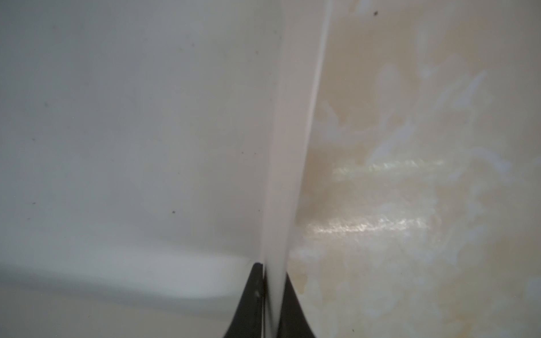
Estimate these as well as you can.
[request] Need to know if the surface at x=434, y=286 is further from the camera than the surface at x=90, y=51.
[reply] Yes
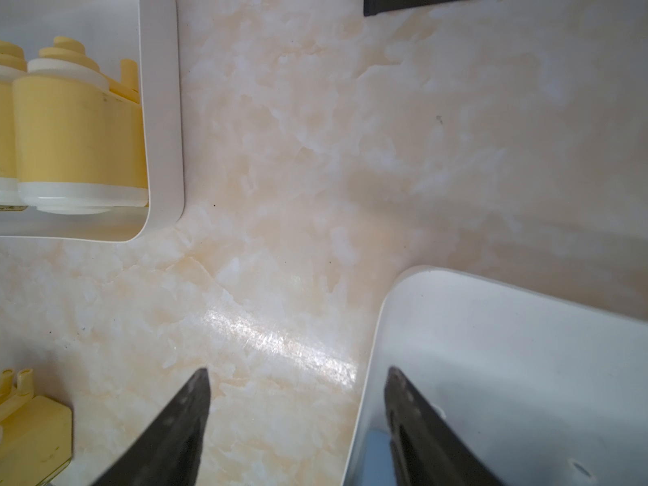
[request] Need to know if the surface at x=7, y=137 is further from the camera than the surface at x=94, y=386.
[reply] No
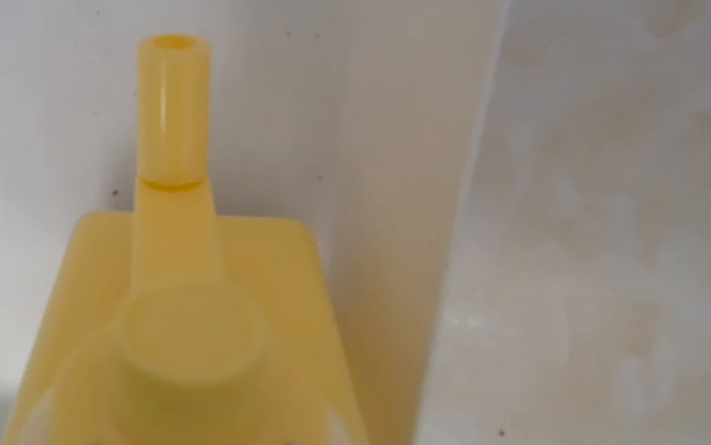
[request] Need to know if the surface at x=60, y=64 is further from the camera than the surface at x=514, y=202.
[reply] No
